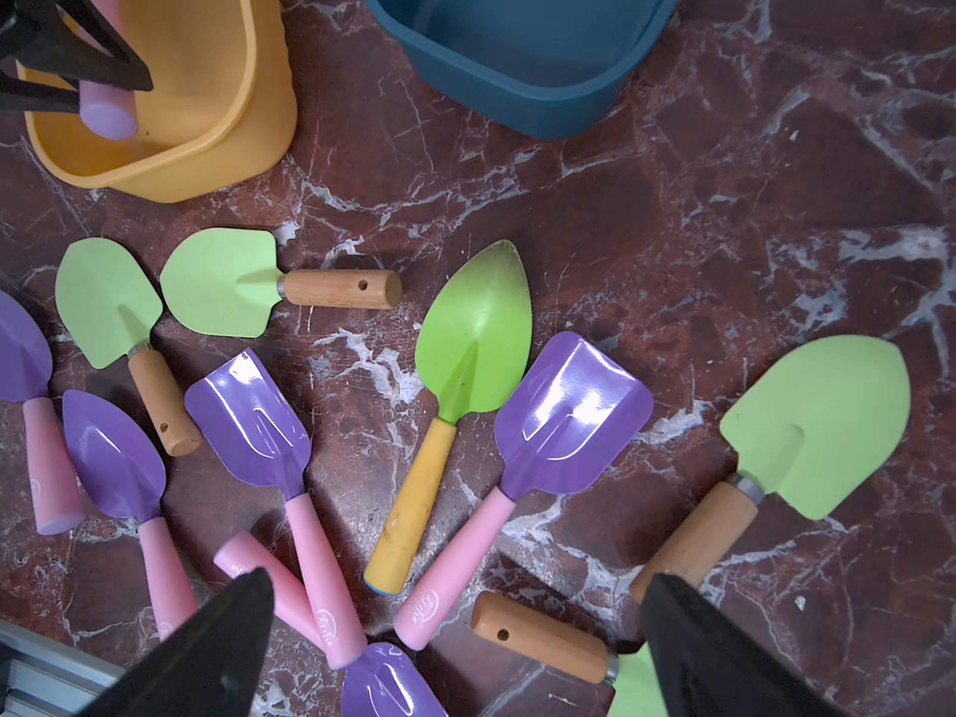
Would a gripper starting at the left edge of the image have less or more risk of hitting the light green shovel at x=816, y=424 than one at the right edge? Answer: Less.
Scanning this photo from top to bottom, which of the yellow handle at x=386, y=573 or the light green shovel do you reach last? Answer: The yellow handle.
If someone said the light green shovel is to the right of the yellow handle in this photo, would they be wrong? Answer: No.
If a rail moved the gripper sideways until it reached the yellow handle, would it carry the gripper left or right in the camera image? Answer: Left.
